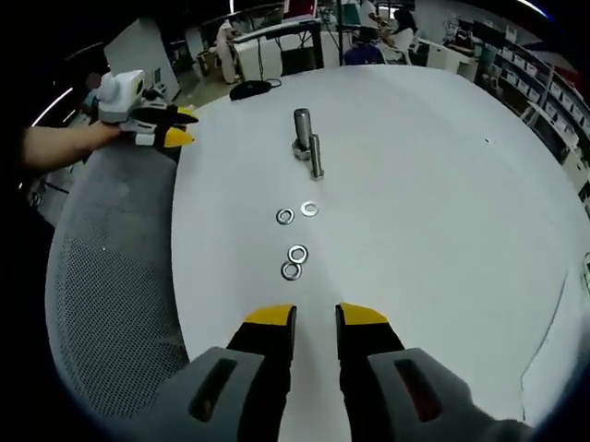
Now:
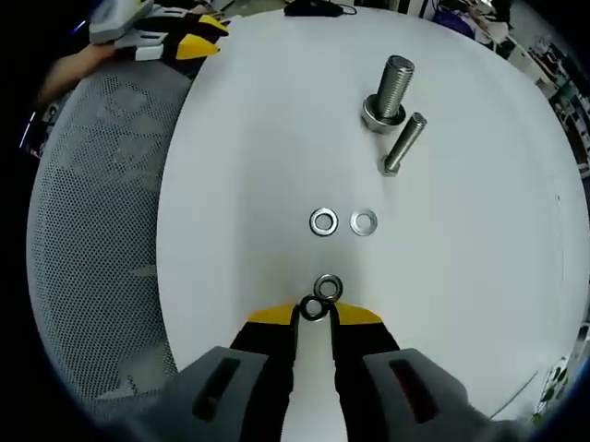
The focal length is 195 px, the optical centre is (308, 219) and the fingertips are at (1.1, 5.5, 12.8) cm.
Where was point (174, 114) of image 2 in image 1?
[168, 191]
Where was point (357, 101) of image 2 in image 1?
[289, 145]
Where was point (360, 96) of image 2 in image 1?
[290, 141]
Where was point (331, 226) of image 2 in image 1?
[291, 216]
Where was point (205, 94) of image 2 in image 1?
[190, 171]
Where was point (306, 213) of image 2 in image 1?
[273, 215]
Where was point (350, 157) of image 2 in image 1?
[291, 178]
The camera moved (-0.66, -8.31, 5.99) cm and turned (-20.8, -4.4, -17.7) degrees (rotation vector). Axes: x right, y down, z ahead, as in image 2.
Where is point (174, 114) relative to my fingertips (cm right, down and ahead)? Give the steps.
Same point in image 1: (168, 191)
Lens distortion: too large to triangulate
Estimated depth: about 17.9 cm
Right of the camera: about -17.2 cm
Down from the camera: about -13.5 cm
From the fingertips = (right, down, depth) - fingertips = (-17.2, -13.5, 17.9) - (1.1, 5.5, 12.8) = (-18.3, -19.0, 5.1) cm
Between the fingers? no
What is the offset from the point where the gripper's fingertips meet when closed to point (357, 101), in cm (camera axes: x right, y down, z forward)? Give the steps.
Same point in image 1: (289, 145)
Lens distortion: too large to triangulate
Estimated depth: about 15.4 cm
Right of the camera: about 4.6 cm
Down from the camera: about -11.1 cm
From the fingertips = (right, down, depth) - fingertips = (4.6, -11.1, 15.4) - (1.1, 5.5, 12.8) = (3.5, -16.6, 2.6) cm
Between the fingers? no
